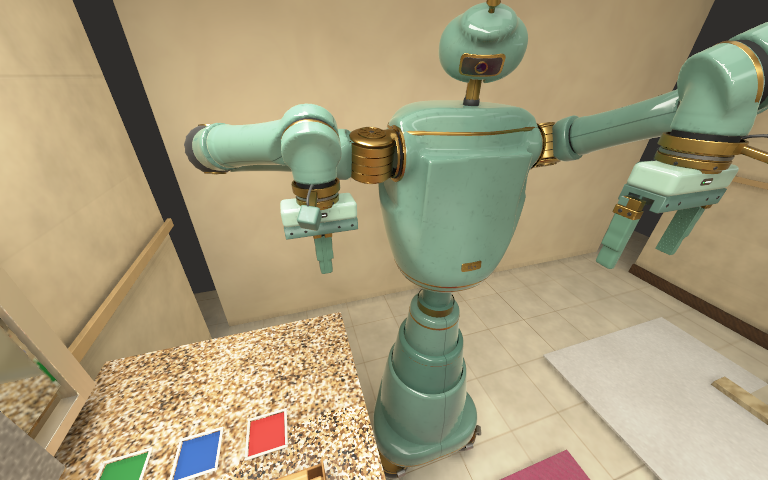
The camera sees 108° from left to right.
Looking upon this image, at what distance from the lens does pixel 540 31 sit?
1641 millimetres

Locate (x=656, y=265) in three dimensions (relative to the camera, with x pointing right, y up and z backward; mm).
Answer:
(2336, -219, -2416)

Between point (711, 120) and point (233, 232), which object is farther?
point (233, 232)

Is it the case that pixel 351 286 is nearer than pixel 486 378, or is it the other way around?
pixel 486 378

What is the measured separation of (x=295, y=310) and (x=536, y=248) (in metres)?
2.154

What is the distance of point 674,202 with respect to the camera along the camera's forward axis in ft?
1.049

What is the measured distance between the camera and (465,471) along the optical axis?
1257 millimetres

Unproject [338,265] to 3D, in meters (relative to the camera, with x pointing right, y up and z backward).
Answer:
(-0.321, -0.180, -1.989)

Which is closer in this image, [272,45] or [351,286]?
[272,45]

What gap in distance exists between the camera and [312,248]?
6.100ft

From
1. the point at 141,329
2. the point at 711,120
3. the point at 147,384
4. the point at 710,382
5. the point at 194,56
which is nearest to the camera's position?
the point at 711,120

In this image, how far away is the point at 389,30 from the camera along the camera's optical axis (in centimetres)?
140.5

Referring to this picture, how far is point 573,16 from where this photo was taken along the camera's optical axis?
1659 millimetres

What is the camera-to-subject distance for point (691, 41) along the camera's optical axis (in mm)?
2009

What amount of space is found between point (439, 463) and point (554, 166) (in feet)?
6.903

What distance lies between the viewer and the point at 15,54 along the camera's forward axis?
61.6 centimetres

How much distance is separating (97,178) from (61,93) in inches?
8.63

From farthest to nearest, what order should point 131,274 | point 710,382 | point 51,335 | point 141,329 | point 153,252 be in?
point 710,382 → point 153,252 → point 141,329 → point 131,274 → point 51,335

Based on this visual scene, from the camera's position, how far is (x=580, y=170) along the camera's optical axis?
2279 mm

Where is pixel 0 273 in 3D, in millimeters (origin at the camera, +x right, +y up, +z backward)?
(-579, -51, -426)

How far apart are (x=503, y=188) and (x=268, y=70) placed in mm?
1252

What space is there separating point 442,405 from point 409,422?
15.5cm

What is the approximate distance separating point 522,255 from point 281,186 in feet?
6.981
